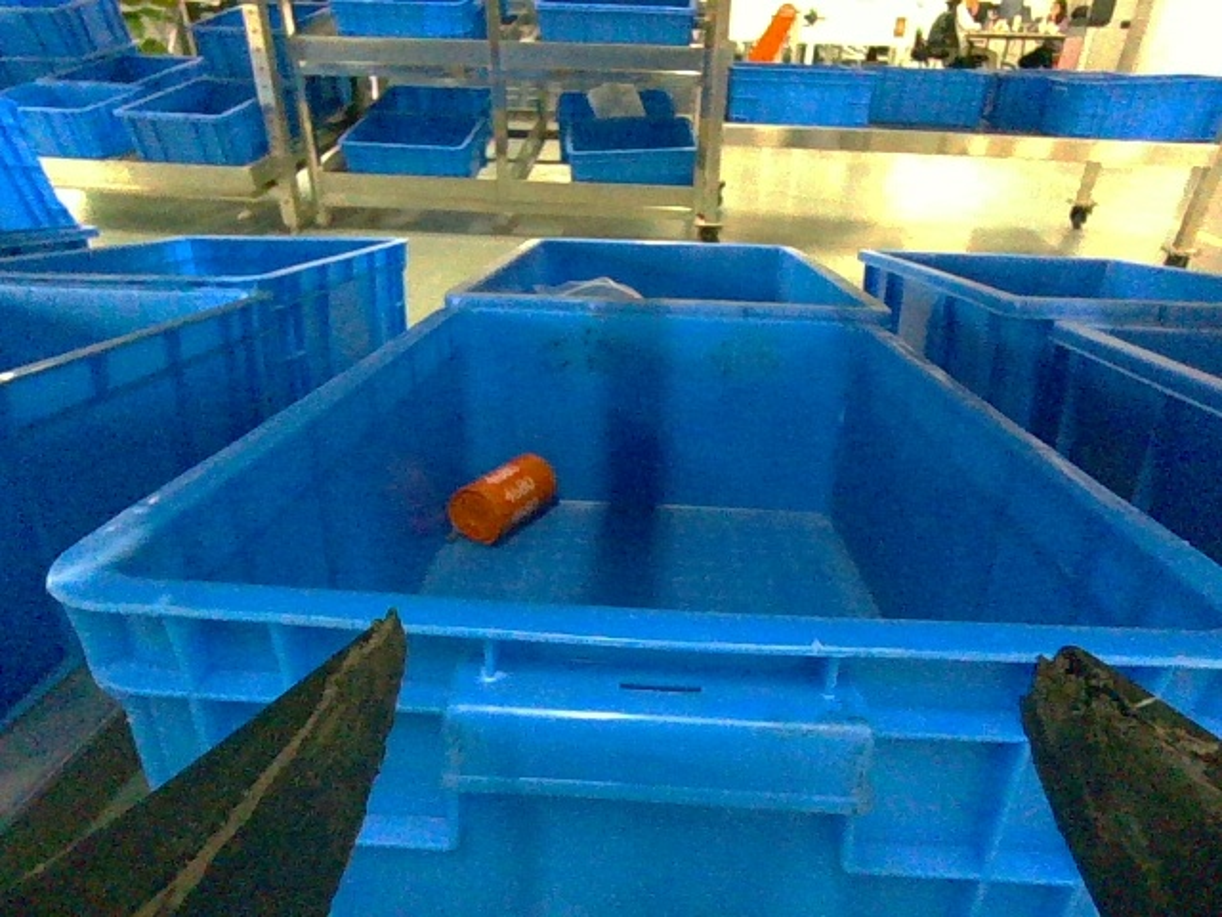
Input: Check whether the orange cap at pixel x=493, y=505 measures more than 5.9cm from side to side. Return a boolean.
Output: false
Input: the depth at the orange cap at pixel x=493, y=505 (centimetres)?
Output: Roughly 54.3cm from the viewpoint.
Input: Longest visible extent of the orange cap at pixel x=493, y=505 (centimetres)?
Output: About 8.9cm, I think.
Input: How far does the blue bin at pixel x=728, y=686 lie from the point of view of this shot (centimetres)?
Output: Its depth is about 18.8cm.
